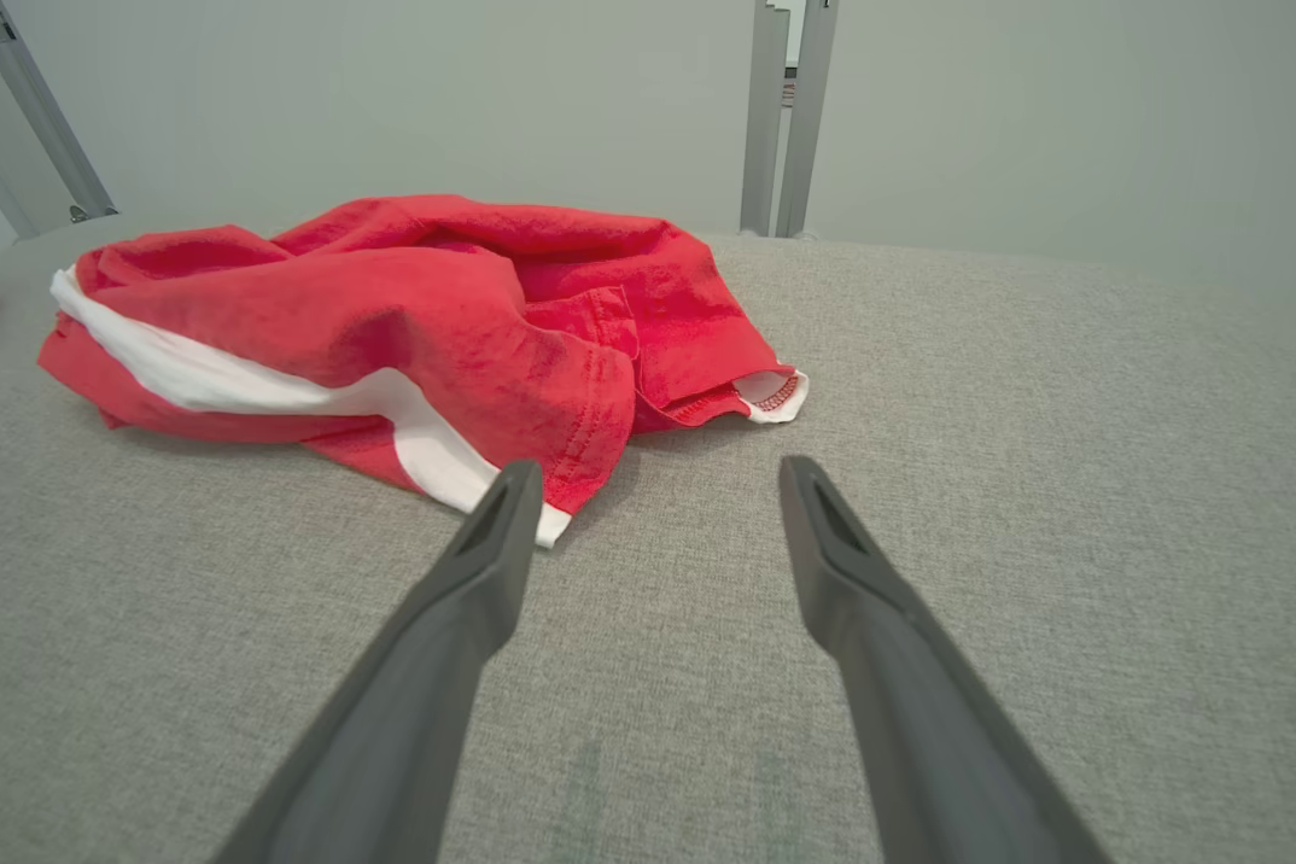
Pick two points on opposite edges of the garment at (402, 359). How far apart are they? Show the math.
True size: about 33.2 cm
Endpoints: (58, 320), (800, 404)
Apparent size = sqrt((800 - 58)^2 + (404 - 320)^2) = 747 px
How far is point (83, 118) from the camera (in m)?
0.818
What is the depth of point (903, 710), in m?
0.066
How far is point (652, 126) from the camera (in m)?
0.678
